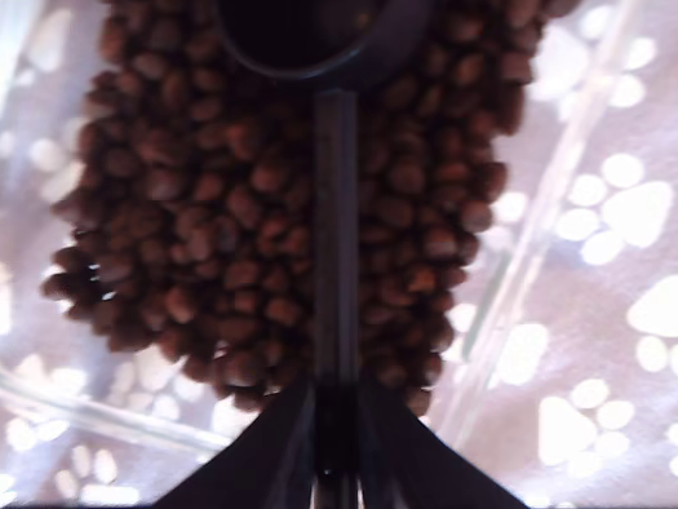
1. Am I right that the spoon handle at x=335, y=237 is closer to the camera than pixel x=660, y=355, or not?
yep
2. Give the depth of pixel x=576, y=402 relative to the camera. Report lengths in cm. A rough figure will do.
19 centimeters or so.
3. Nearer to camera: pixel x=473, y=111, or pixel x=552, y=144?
Going with pixel x=473, y=111.
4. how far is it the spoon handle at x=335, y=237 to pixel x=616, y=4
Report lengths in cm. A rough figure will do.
Estimated: 11 centimeters.
